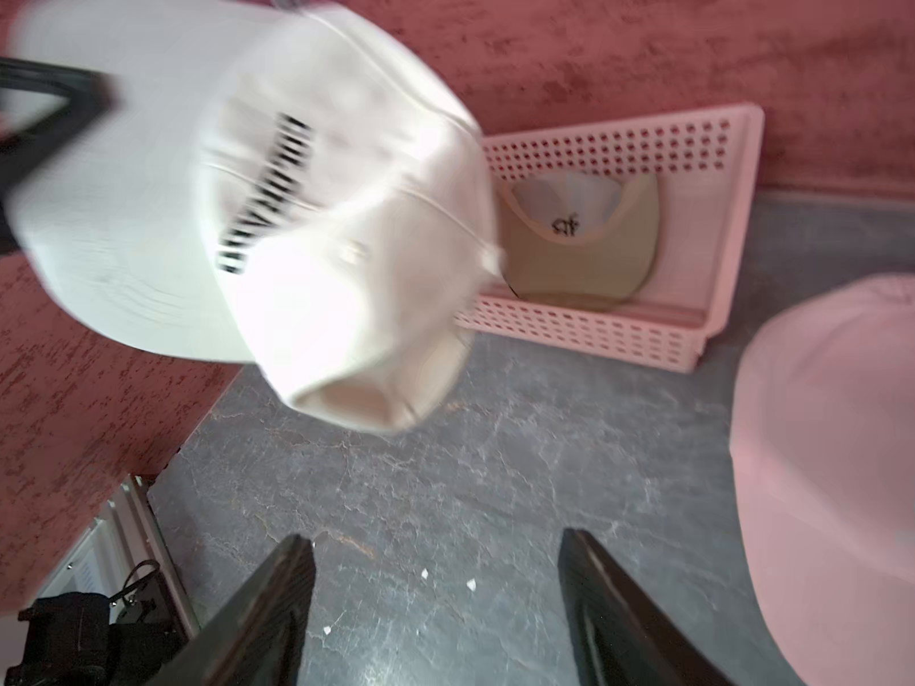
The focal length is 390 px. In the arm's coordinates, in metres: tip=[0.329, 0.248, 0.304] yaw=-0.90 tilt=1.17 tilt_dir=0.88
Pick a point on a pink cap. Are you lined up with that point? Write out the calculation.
Pink cap: pixel (863, 452)
Spot straight below the gripper: (590, 626)
Error right in the image ≈ 0.178 m
Error up in the image ≈ 0.070 m
Image right, in the arm's axes = (cos(yaw), sin(yaw)) = (cos(-0.90), sin(-0.90)) = (0.622, -0.783)
Image up, in the arm's axes = (-sin(yaw), cos(yaw)) = (0.783, 0.622)
Move = error right · image right + error up · image up = 0.178 · (0.622, -0.783) + 0.070 · (0.783, 0.622) = (0.166, -0.096) m
Target = tip + move = (0.329, 0.248) + (0.166, -0.096) = (0.495, 0.152) m
Distance to move = √(0.166² + (-0.096)²) = 0.192 m
Lined up (within 0.02 m)? 0.192 ≥ 0.02, so no
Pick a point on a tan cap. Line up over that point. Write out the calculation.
Tan cap: pixel (584, 250)
Spot straight below the gripper: (590, 626)
Error right in the image ≈ 0.075 m
Error up in the image ≈ 0.325 m
Image right, in the arm's axes = (cos(yaw), sin(yaw)) = (cos(-0.90), sin(-0.90)) = (0.622, -0.783)
Image up, in the arm's axes = (-sin(yaw), cos(yaw)) = (0.783, 0.622)
Move = error right · image right + error up · image up = 0.075 · (0.622, -0.783) + 0.325 · (0.783, 0.622) = (0.301, 0.143) m
Target = tip + move = (0.329, 0.248) + (0.301, 0.143) = (0.630, 0.391) m
Distance to move = √(0.301² + 0.143²) = 0.333 m
Lined up to begin with (within 0.02 m)? 0.333 ≥ 0.02, so no
